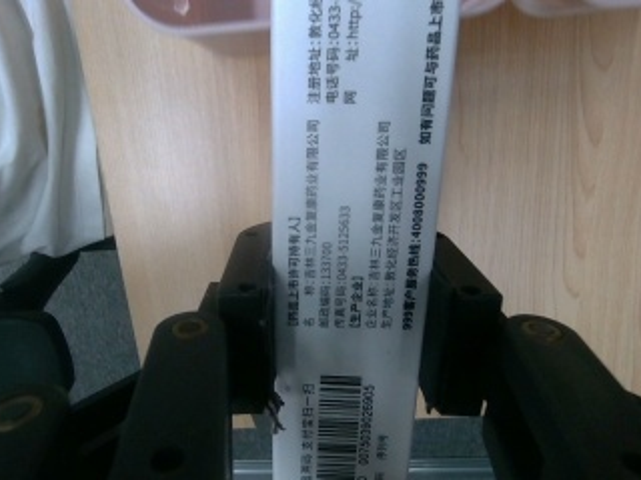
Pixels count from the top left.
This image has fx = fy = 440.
Distance of the spot at (47,21) from the lens in millimeters? Leave out the unit.
=> 277
From the spot at (209,51), how far is the carton at (357,181) in millimeters? Leave out the unit.
=> 247
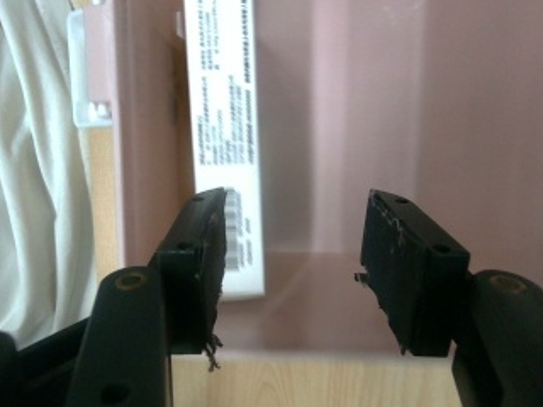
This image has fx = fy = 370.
Distance of the spot at (452,136) from the lens in millimeters? Leave out the unit.
=> 246
From the packet at (228,128), how far is the spot at (452,136) in millimeters? Leave out the unit.
=> 165
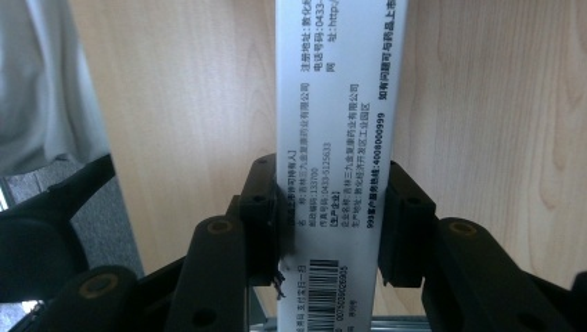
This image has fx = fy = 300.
Distance of the spot at (422,219) from the lens in millimeters? Leave out the unit.
=> 75
From the spot at (410,62), how far is the spot at (422,219) in millimeters? Leave out the unit.
=> 164
